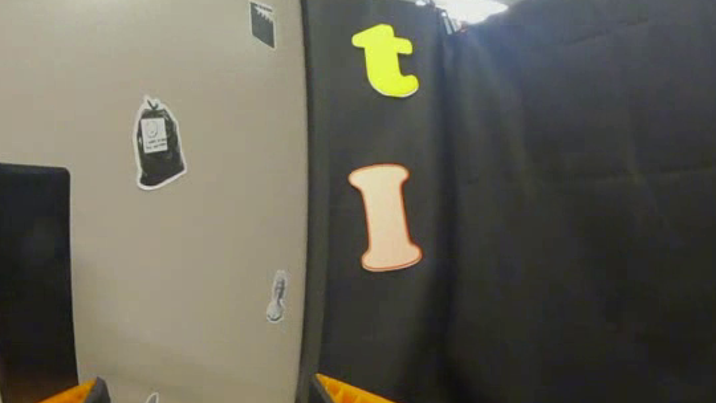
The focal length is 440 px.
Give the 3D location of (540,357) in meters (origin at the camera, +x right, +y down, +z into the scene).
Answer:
(0.476, 0.406, 0.903)

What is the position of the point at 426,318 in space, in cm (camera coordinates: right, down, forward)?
(20.2, 35.1, 111.0)

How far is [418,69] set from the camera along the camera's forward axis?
1.25m

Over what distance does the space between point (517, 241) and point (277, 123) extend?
863mm

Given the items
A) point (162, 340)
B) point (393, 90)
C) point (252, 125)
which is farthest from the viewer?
point (393, 90)

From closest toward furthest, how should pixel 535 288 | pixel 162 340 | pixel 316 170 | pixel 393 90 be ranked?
pixel 162 340 → pixel 316 170 → pixel 535 288 → pixel 393 90

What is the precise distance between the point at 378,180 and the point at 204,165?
2.873ft

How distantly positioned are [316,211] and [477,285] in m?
0.82

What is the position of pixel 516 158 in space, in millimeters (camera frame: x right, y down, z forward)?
(435, -122, 1082)

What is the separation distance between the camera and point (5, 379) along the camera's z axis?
0.09 m

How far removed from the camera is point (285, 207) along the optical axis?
1.188 ft

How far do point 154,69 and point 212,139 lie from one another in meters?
0.07

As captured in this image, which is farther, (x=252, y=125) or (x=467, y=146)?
(x=467, y=146)

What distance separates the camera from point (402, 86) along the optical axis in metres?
1.21

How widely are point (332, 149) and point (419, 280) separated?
1.484ft

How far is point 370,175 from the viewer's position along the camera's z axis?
111.0 centimetres

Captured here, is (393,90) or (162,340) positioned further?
(393,90)

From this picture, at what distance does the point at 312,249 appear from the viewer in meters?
0.41

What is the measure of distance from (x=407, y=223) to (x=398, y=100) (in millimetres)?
394

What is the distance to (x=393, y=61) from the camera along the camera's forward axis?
122.3cm

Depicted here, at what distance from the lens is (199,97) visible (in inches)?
9.78

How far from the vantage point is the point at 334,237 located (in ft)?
3.41
